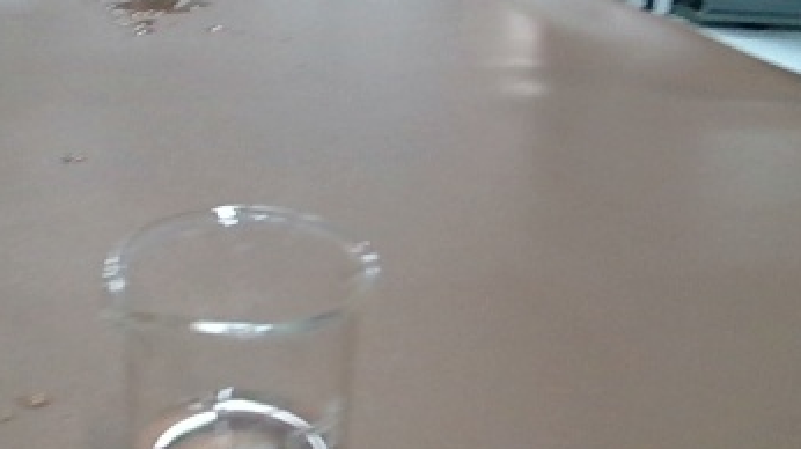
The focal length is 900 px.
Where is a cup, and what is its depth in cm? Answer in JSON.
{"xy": [232, 299], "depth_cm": 28.0}
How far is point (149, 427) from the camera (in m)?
0.202
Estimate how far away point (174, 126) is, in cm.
43.8
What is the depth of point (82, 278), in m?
0.288
